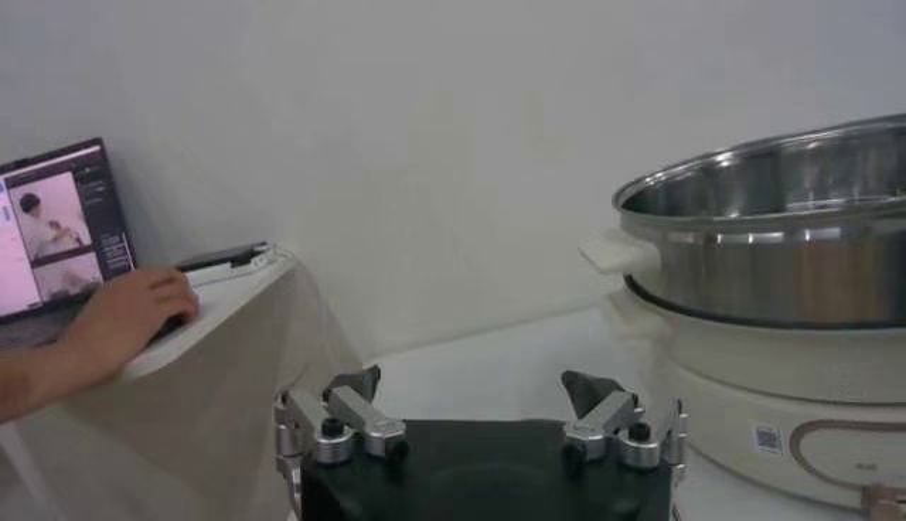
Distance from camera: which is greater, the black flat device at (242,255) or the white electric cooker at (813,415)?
the black flat device

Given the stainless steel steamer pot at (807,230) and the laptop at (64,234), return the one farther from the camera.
the laptop

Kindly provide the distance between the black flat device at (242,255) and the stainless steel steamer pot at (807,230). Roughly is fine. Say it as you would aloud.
sixty-seven centimetres

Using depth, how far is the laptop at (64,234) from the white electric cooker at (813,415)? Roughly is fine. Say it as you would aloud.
ninety-nine centimetres

